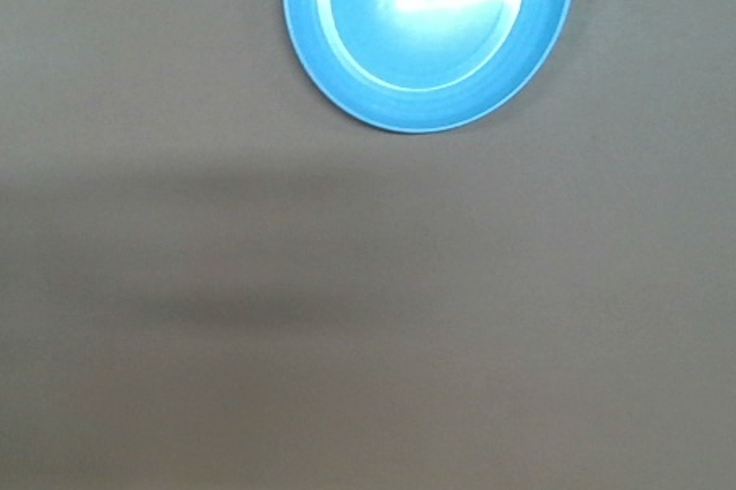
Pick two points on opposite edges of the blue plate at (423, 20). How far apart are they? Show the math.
Real size ~ 19.0 cm
Edges: (288, 25), (561, 25)
Apparent size = 561 - 288 = 273 px
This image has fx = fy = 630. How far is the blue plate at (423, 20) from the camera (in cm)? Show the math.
Distance from the camera = focal length * real size / apparent size = 630 * 19.0 / 273 = 43.8 cm
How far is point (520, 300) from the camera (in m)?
0.520
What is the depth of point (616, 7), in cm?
44.0
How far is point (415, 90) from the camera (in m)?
0.473
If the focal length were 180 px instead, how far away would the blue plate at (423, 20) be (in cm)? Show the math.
Distance from the camera = focal length * real size / apparent size = 180 * 19.0 / 273 = 12.5 cm
